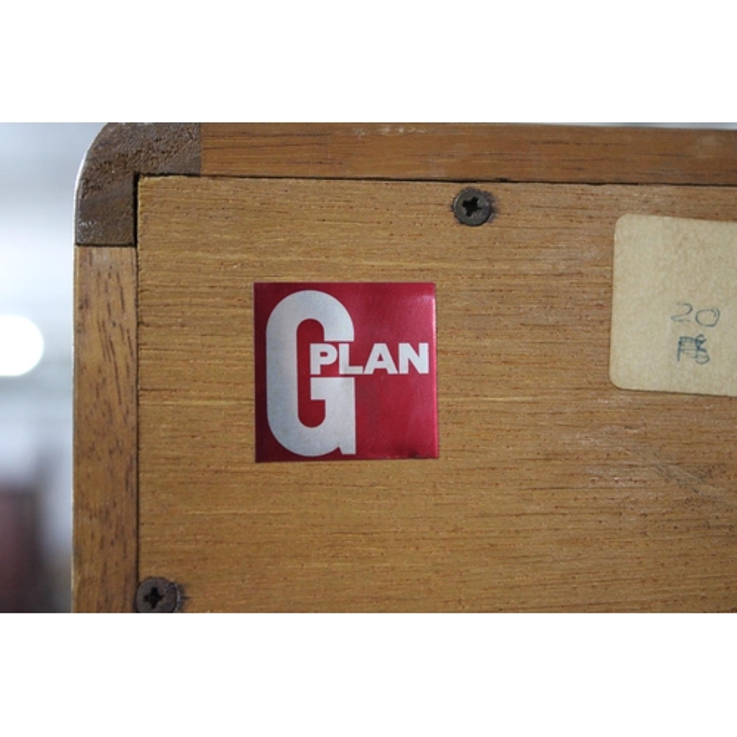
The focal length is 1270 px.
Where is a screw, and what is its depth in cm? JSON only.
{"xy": [473, 207], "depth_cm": 27.6}
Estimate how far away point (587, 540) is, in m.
0.274
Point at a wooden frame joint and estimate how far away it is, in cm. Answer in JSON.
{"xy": [123, 176], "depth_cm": 27.0}
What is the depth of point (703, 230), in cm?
27.8
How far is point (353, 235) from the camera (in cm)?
27.3
